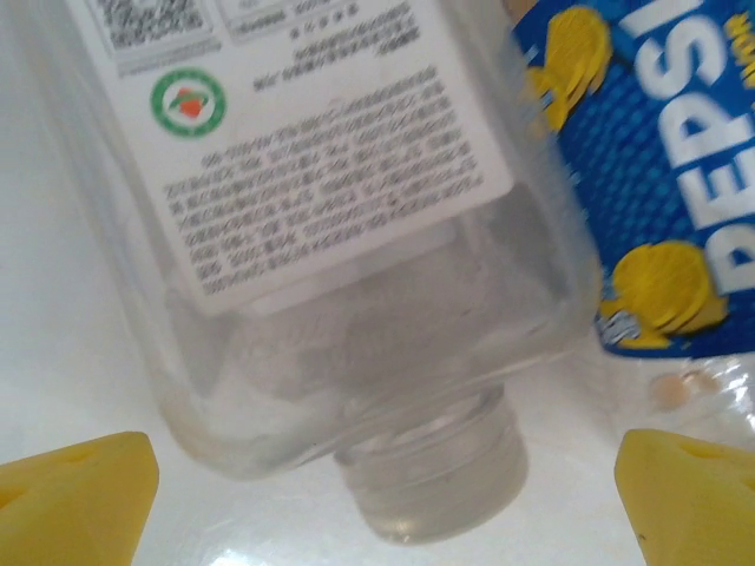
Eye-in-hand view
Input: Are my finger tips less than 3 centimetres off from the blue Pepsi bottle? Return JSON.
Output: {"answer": false}
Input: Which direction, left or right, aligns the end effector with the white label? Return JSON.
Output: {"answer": "left"}
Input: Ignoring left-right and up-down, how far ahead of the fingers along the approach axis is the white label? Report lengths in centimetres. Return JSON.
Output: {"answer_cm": 1.4}
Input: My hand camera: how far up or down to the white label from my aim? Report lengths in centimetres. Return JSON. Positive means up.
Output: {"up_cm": 5.2}
